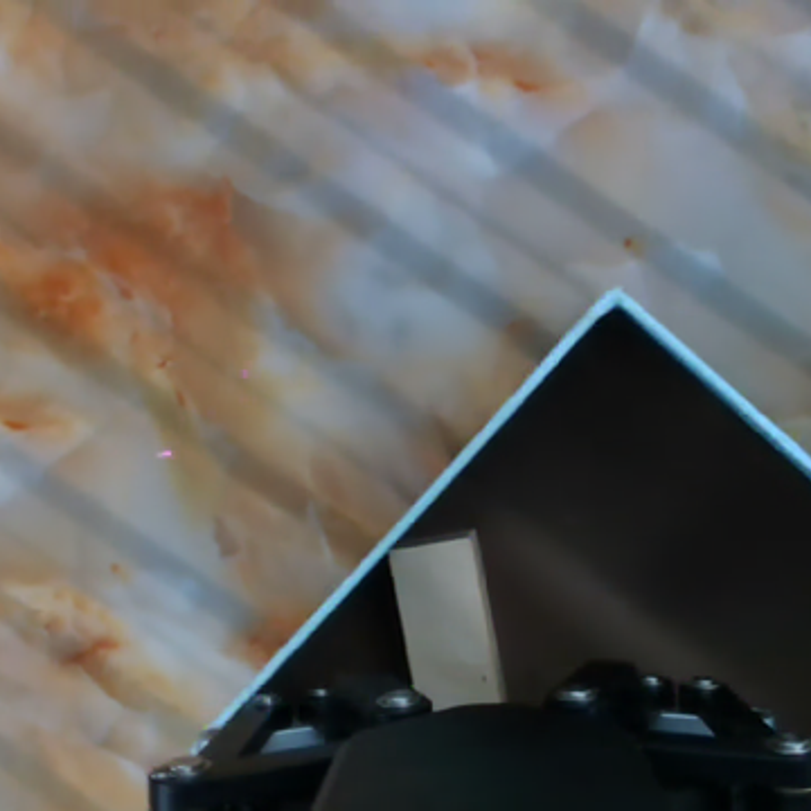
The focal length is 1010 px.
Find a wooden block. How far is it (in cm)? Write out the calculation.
Location: (444, 604)
Edge pixels: (405, 633), (489, 617)
Apparent span = sqrt((489 - 405)^2 + (633 - 617)^2) = 86 px
Real span: about 2.4 cm
Depth = focal length * real span / apparent span = 1010 * 2.4 / 86 = 28.2 cm
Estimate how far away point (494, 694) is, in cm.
28.6
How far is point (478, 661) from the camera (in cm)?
28.5
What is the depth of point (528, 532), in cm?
29.4
